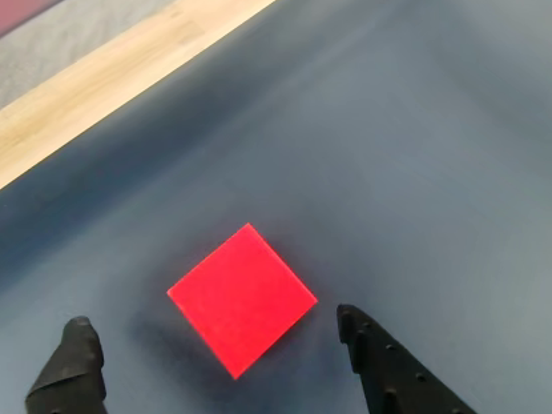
Q1. depth from camera for the point at (391, 290)
(Unit: metres) A rough figure will do. Digits only.
A1. 0.13

Q2. What's the camera's distance to the point at (418, 286)? (Unit: metres) A rough figure will do. Digits only.
A2. 0.13

Q3. how far away is the point at (339, 254) from the point at (418, 286)
(Unit: metres) A rough figure will do. Digits only.
A3. 0.03

Q4. the point at (339, 254) further than 0.3 m from cam
Yes or no?
A4. no

